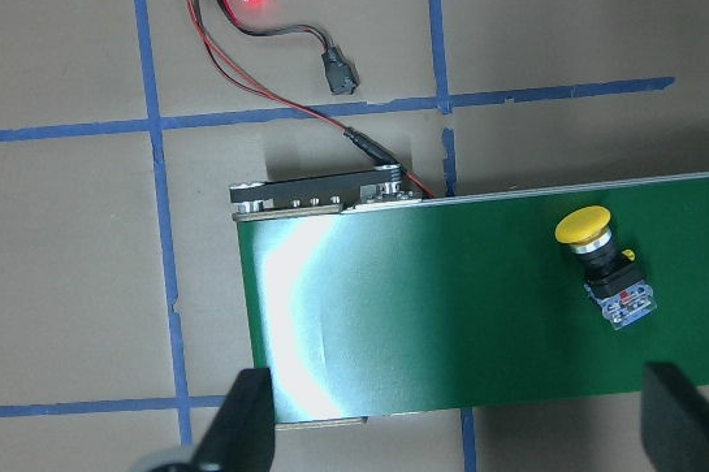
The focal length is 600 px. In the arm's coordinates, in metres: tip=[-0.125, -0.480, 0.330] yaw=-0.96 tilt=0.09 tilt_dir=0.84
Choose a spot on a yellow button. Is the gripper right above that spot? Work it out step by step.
Yellow button: pixel (582, 225)
Spot straight below the gripper: (434, 232)
Offset right in the image: about 0.101 m
Offset up in the image: about 0.004 m
Image right, in the arm's axes = (cos(yaw), sin(yaw)) = (cos(-0.96), sin(-0.96)) = (0.574, -0.819)
Image up, in the arm's axes = (-sin(yaw), cos(yaw)) = (0.819, 0.574)
Move = offset right * image right + offset up * image up = 0.101 * (0.574, -0.819) + 0.004 * (0.819, 0.574) = (0.061, -0.080) m
Target = tip + move = (-0.125, -0.480) + (0.061, -0.080) = (-0.064, -0.560) m
Distance to move = sqrt(0.061^2 + (-0.080)^2) = 0.101 m
Lined up (within 0.02 m)? 0.101 >= 0.02, so no
